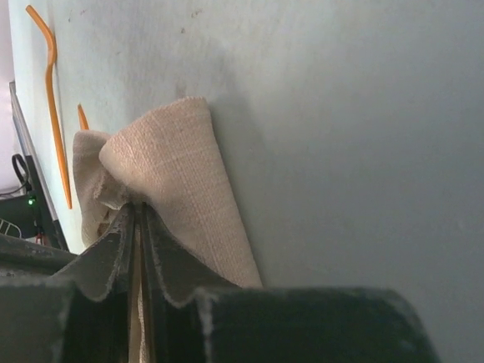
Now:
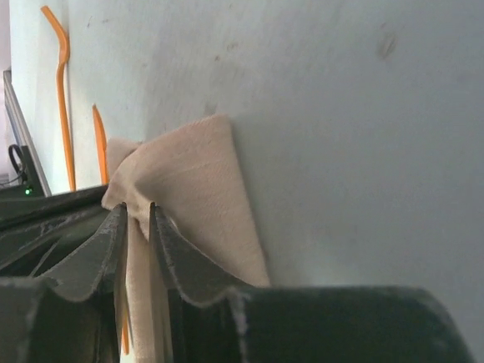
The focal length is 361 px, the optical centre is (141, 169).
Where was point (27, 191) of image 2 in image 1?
[30, 201]
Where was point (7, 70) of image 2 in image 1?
[12, 81]
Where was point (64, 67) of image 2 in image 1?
[53, 68]
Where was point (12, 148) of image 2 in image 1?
[16, 158]
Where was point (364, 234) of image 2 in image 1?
[357, 229]
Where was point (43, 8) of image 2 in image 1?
[28, 8]
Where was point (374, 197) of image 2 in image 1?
[366, 177]
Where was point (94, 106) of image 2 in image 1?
[79, 105]
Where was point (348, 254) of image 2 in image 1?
[339, 255]
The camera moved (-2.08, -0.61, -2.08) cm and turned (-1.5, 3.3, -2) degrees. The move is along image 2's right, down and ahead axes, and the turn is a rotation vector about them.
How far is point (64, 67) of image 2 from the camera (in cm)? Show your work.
In image 1: (53, 68)
Lens distortion: small
Without the rotation = (53, 68) rotated by (1.5, -3.3, 2) degrees = (34, 53)
Parallax in x = 34 - 64 = -30 px
Pixels from centre = 34 - 141 = -107 px
Depth = (focal length * move right - pixels from centre * move ahead) / parallax = (361 * (-2.08) - (-107) * (-2.08)) / (-30) = (-750.88 - 222.56) / (-30) = -973.44 / (-30) = 32.4 cm
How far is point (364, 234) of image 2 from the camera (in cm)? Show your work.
In image 1: (357, 229)
Lens distortion: small
Without the rotation = (357, 229) rotated by (1.5, -3.3, 2) degrees = (327, 224)
Parallax in x = 327 - 364 = -37 px
Pixels from centre = 327 - 141 = 186 px
Depth = (focal length * move right - pixels from centre * move ahead) / parallax = (361 * (-2.08) - 186 * (-2.08)) / (-37) = (-750.88 - (-386.88)) / (-37) = -364 / (-37) = 9.8 cm
